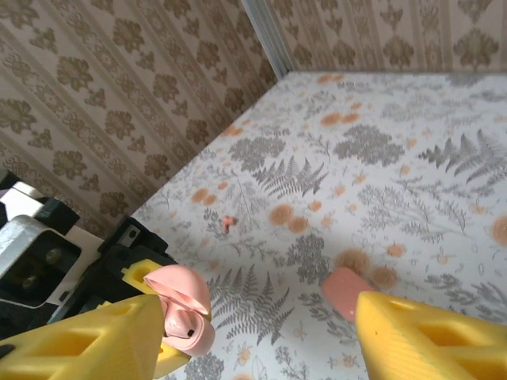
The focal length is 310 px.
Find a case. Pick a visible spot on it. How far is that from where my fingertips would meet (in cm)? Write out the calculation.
Where the fingertips would meet: pixel (259, 307), depth ≈ 9.3 cm
Case: pixel (184, 313), depth ≈ 16.9 cm
Forward = object depth − fingertip depth = 16.9 − 9.3 = 7.6 cm
Right of the fingertips ≈ -4.0 cm
Down from the fingertips ≈ 3.2 cm
Total distance = √(forward² + right² + down²) = √(7.6² + (-4.0)² + 3.2²) = 9.2 cm
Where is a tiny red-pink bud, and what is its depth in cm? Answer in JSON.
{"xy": [229, 222], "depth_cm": 52.8}
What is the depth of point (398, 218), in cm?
39.2
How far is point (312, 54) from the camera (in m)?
0.815
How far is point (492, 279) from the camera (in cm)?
29.9
